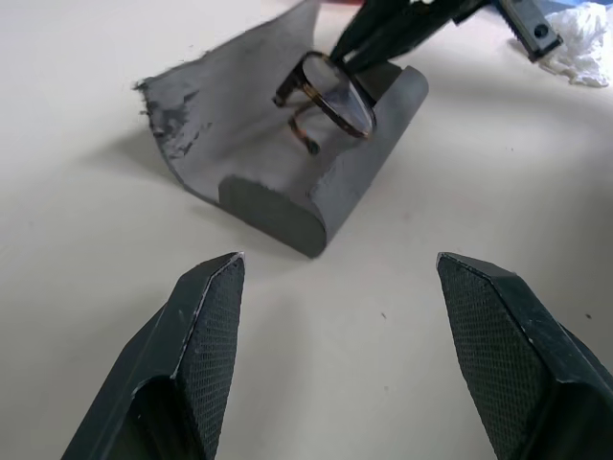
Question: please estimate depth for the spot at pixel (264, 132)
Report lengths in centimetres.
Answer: 22cm

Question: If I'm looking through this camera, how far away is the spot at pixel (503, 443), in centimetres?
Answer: 7cm

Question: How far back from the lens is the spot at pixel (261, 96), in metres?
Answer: 0.23m

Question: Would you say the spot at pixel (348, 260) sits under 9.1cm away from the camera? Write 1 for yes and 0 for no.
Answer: 0

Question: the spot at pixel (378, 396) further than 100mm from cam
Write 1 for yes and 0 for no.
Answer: 1

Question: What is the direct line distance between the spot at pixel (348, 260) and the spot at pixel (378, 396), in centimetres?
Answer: 6cm

